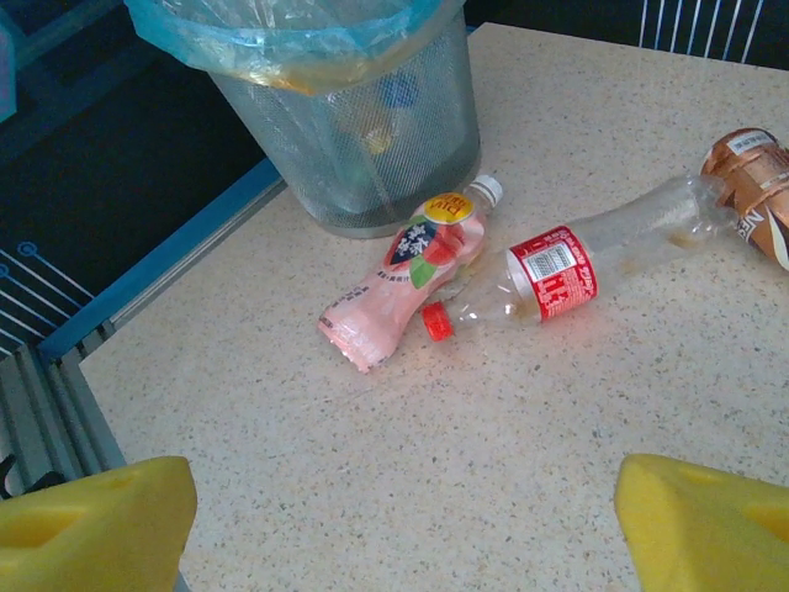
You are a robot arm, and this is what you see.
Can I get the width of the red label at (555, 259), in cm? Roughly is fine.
5 cm.
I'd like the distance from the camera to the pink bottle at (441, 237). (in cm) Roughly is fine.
40 cm.
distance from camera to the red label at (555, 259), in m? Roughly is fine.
0.35 m.
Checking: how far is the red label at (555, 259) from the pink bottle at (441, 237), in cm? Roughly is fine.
9 cm.
